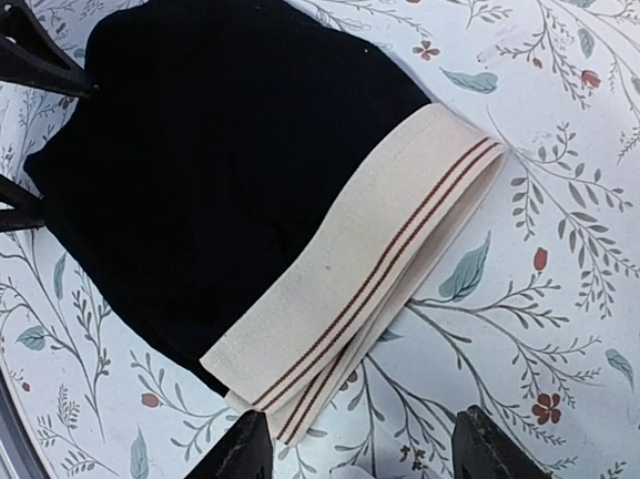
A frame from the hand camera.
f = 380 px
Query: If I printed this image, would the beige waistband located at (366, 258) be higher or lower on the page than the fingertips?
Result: higher
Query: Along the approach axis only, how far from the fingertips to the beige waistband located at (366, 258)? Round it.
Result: around 6 centimeters
